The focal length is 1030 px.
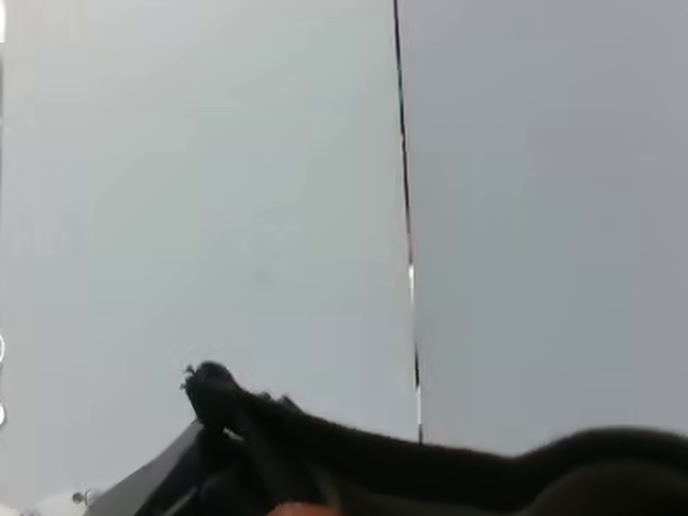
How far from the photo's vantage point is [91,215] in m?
0.852

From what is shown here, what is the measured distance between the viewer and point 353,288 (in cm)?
95.0

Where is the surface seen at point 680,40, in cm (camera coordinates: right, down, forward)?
(23.8, -15.5, 73.9)

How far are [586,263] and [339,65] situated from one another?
31.6 cm

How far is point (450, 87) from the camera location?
944mm

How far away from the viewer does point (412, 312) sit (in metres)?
0.974

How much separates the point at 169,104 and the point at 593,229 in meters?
0.376

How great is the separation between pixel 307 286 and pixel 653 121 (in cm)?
33.4

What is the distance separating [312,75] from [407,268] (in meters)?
0.203

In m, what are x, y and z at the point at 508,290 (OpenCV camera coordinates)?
(0.140, 0.027, 0.881)

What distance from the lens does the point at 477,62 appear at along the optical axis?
0.916 meters

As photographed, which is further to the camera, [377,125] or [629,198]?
[377,125]

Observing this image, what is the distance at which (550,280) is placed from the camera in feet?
2.767

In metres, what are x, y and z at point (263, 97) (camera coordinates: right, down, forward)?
(-0.074, -0.147, 0.940)

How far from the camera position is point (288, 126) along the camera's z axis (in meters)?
0.946

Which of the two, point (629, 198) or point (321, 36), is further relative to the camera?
point (321, 36)

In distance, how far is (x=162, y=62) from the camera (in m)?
0.904

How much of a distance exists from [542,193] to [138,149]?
1.126ft

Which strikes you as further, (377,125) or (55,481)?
(377,125)

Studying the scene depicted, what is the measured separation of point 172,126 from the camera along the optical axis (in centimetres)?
89.8

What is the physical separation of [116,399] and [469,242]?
33.4 centimetres
